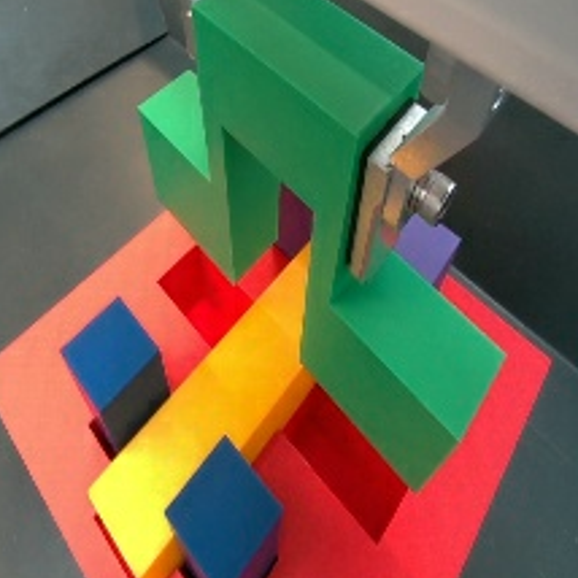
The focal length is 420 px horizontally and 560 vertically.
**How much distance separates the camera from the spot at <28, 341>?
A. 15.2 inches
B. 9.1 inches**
B

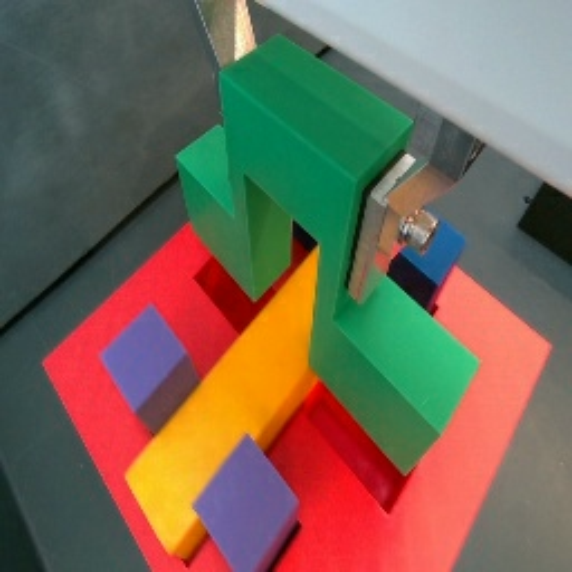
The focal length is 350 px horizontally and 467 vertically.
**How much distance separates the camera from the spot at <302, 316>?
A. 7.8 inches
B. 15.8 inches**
A

